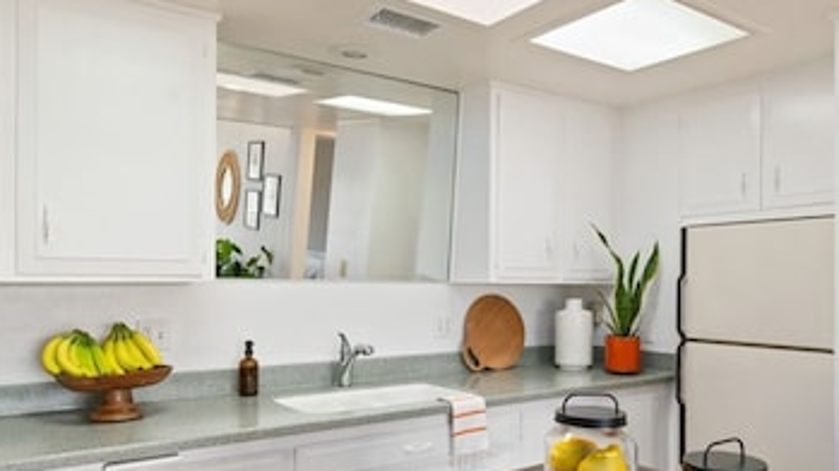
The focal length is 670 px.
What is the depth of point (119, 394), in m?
2.195
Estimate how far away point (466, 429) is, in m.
2.674
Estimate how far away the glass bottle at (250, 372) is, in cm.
271.6
